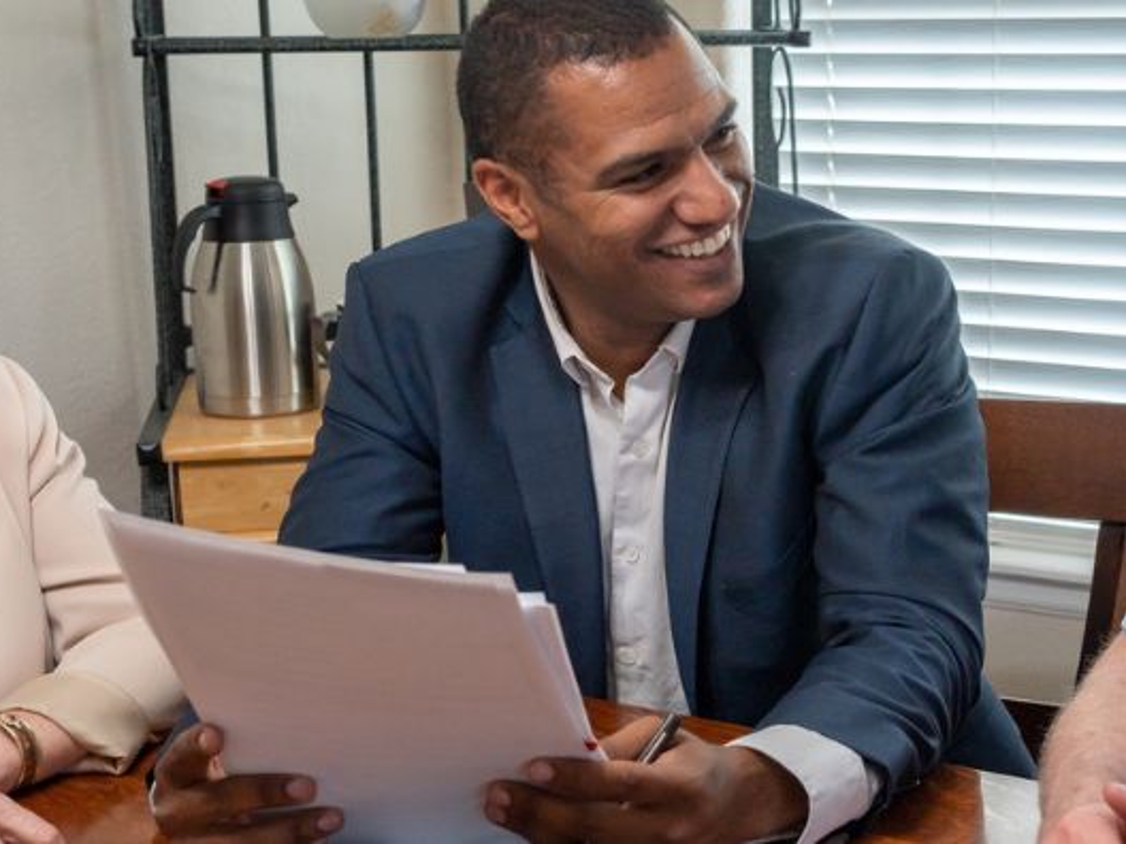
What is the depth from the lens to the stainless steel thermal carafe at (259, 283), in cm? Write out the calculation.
Edge pixels: (238, 176), (262, 418)
Real size across the line of sight ≈ 31.2 cm
Size in the image = √((262 - 238)² + (418 - 176)²) = 243 px
Focal length ≈ 2030 px
Depth = focal length × real size / size in the image = 2030 × 31.2 / 243 = 260.6 cm
